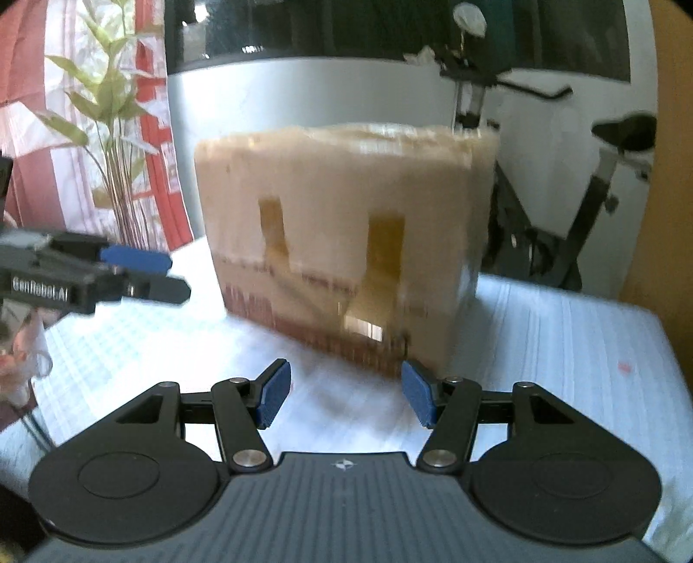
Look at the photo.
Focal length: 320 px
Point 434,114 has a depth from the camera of 138.2 centimetres.
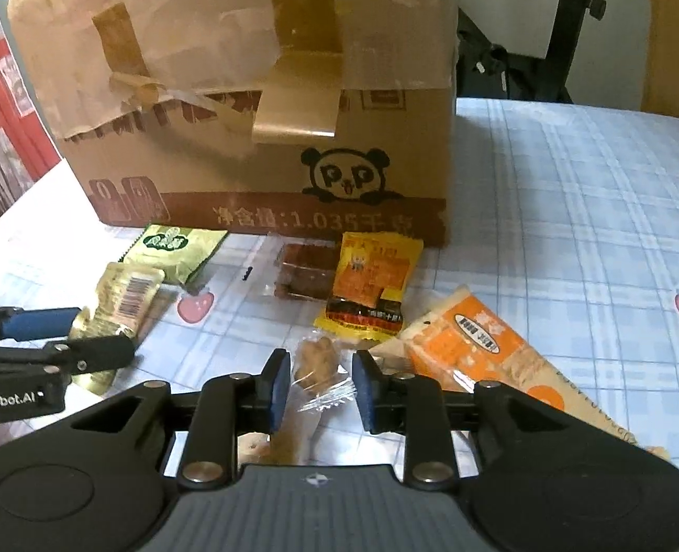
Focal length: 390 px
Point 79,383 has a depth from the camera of 18.0 centimetres.
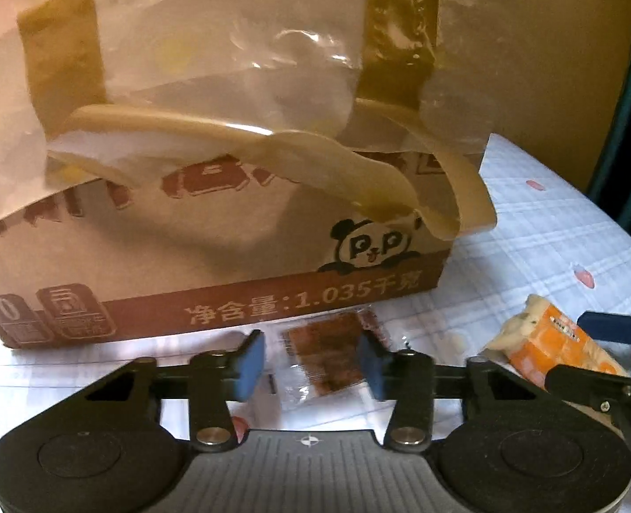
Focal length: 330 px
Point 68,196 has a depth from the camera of 8.4 centimetres.
